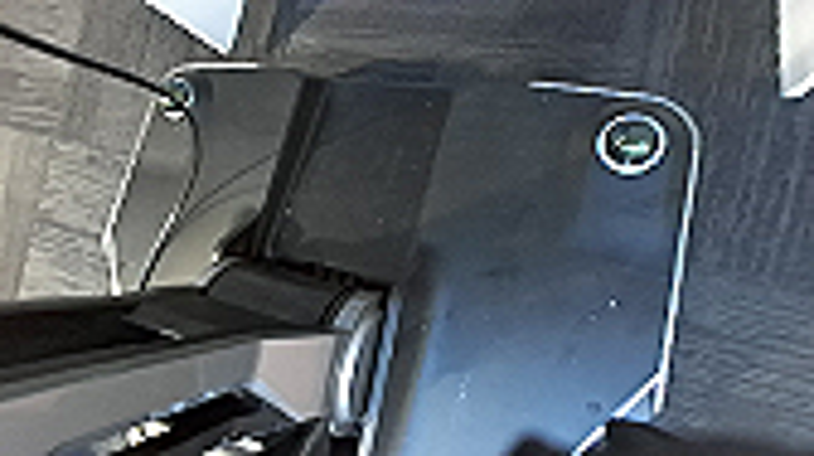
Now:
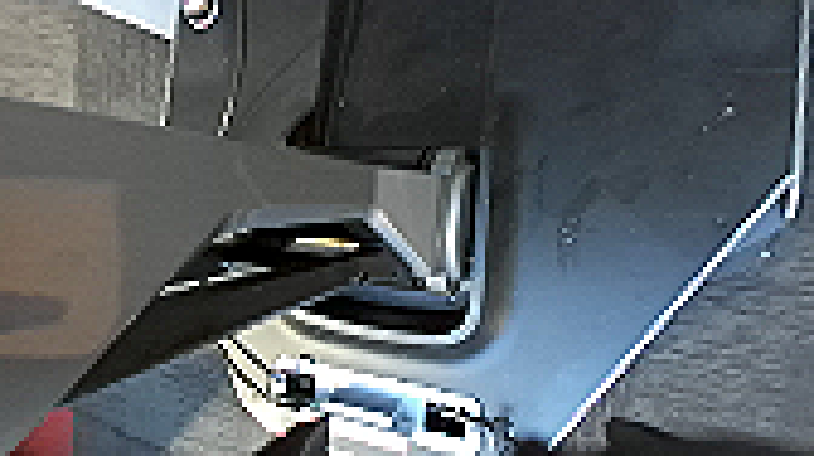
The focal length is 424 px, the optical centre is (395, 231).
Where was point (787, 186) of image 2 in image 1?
[652, 387]
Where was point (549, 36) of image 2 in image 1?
[473, 201]
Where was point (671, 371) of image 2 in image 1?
out of view
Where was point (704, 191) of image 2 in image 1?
[585, 375]
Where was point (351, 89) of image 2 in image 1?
[297, 202]
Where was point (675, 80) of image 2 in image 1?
[572, 266]
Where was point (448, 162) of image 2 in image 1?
[356, 309]
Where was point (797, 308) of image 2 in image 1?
out of view
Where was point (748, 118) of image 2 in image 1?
[628, 315]
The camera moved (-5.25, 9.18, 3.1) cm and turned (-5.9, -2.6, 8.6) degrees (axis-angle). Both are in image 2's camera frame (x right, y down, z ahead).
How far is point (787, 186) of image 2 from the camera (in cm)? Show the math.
Same point in image 1: (652, 387)
Lens distortion: small
Without the rotation = (652, 387) rotated by (5.9, 2.6, -8.6) degrees = (689, 302)
Disparity in y = 302 - 186 = 116 px
Pixels from centre = 302 - 231 = 71 px
Depth = (focal length * move down - pixels from centre * move ahead) / disparity = (424 * 9.18 - 71 * 3.1) / 116 = (3892.32 - 220.1) / 116 = 3672.22 / 116 = 31.7 cm
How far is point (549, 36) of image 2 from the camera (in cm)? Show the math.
Same point in image 1: (473, 201)
Lens distortion: small
Without the rotation = (473, 201) rotated by (5.9, 2.6, -8.6) degrees = (485, 143)
Disparity in y = 143 - 36 = 107 px
Pixels from centre = 143 - 231 = -88 px
Depth = (focal length * move down - pixels from centre * move ahead) / disparity = (424 * 9.18 - (-88) * 3.1) / 107 = (3892.32 - (-272.8)) / 107 = 4165.12 / 107 = 38.9 cm
